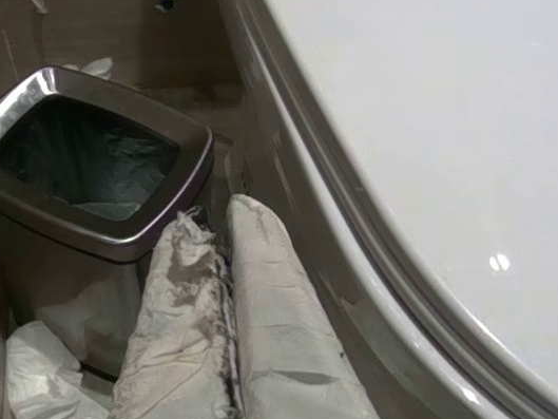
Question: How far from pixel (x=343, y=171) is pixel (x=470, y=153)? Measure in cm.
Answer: 7.6 centimetres

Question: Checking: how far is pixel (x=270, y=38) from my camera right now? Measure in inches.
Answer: 20.3 inches

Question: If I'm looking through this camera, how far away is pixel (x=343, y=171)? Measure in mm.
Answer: 437 millimetres

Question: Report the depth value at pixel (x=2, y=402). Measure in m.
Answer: 0.699 metres

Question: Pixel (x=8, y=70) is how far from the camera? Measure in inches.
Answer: 38.2 inches

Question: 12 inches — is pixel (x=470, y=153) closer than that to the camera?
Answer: no

